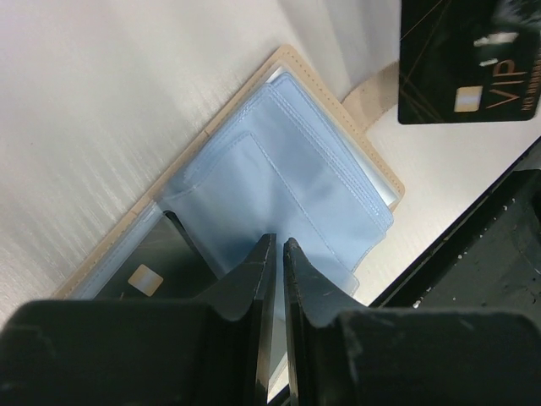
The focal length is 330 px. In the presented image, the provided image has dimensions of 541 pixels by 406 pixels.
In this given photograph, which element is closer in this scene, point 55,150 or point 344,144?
point 55,150

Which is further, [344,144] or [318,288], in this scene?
[344,144]

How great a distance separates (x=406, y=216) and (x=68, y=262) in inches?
6.74

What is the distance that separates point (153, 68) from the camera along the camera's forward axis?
0.130 meters

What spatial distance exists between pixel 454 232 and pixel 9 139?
23.9cm

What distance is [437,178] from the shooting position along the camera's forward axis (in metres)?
0.203

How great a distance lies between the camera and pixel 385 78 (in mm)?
179

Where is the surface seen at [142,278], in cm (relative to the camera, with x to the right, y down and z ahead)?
(-5.2, 3.0, 13.0)

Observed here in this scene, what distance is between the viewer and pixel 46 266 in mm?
119

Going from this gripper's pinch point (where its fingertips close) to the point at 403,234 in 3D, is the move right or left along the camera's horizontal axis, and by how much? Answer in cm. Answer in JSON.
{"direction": "right", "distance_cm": 7.5}

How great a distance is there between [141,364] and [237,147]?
0.117 metres

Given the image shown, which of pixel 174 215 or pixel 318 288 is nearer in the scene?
pixel 318 288

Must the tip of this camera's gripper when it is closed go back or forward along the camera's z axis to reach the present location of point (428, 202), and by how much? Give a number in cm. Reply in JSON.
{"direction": "forward", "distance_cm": 5.3}

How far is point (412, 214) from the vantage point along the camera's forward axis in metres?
0.196

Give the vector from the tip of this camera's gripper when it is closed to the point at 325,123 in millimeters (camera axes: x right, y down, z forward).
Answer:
(23, -56, 5)

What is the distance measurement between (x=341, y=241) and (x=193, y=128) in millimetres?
89

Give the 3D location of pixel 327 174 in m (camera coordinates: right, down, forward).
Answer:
(0.025, -0.014, 0.156)

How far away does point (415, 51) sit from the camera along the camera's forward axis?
131mm

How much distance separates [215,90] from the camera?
0.141 meters

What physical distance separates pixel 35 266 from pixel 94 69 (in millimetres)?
75

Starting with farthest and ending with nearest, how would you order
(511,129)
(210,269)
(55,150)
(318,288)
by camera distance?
(511,129)
(210,269)
(55,150)
(318,288)

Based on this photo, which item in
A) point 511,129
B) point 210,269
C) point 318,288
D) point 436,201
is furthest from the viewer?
point 511,129

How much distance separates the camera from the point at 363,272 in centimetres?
18.3

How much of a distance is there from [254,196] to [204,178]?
2.3 cm

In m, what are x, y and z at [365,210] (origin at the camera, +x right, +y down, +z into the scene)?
(0.046, 0.003, 0.167)

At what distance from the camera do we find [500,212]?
228 millimetres

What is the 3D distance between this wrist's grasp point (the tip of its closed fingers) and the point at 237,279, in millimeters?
56
